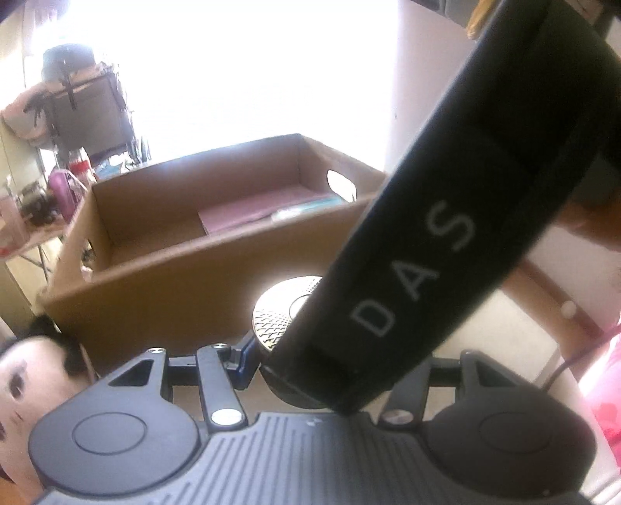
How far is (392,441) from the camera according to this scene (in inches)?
2.08

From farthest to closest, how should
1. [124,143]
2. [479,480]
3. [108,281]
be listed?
1. [124,143]
2. [108,281]
3. [479,480]

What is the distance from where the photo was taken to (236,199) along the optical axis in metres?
0.504

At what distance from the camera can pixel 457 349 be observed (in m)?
0.241

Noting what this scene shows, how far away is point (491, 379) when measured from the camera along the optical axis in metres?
0.078

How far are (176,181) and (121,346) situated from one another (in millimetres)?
303

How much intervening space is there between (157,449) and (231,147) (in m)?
0.484

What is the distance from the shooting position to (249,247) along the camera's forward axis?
24.6 centimetres

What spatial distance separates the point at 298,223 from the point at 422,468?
9.06 inches

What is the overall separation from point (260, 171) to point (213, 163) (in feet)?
0.293

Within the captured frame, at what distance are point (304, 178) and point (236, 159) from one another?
13.1cm

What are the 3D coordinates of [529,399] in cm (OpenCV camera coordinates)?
(5.8, 3.8, 5.7)

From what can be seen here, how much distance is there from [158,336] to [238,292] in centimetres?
9.1

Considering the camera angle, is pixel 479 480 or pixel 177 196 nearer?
pixel 479 480

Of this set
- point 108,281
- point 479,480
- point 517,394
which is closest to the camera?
point 479,480

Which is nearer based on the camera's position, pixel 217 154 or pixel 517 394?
pixel 517 394

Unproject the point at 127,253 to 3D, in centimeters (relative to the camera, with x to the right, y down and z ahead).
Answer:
(-31.2, -1.4, 41.0)

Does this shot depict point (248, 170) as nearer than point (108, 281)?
No

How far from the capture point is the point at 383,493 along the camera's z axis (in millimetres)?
38

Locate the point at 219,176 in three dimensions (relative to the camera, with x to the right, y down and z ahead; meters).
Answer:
(-0.168, -0.148, 0.471)

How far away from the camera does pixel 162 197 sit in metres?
0.436

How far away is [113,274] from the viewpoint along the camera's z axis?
0.648ft

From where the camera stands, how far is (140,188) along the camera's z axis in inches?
16.02
